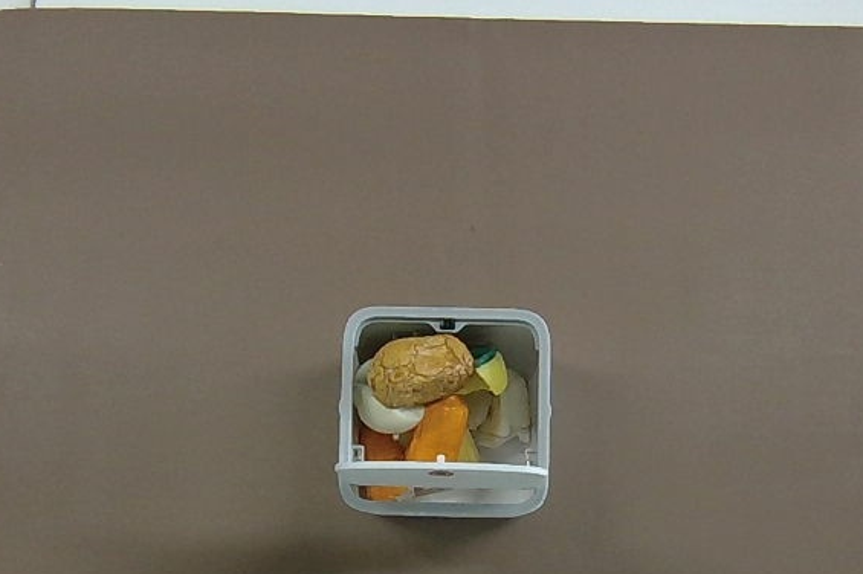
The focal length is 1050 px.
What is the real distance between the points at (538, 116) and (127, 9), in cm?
37.6
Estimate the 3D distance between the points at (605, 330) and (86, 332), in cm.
44.2
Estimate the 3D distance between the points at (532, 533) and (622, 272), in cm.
23.7
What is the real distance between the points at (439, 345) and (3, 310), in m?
0.396
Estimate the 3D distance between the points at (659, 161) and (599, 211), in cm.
7.4
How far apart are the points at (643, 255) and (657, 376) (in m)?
0.105
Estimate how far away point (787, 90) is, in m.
0.927
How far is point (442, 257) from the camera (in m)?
0.898
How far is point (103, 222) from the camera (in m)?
0.898
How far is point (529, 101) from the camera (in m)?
0.925
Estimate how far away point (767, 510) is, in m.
0.875
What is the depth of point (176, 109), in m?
0.921
